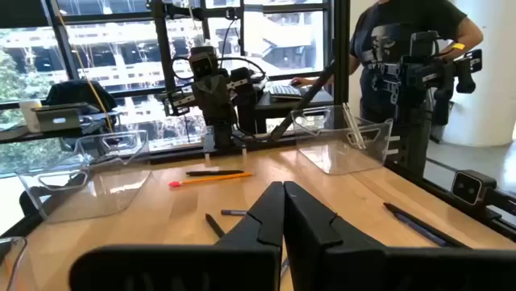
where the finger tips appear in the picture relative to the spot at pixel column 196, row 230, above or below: above
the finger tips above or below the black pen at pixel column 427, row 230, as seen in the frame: above
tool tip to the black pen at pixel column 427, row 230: 0.36 m
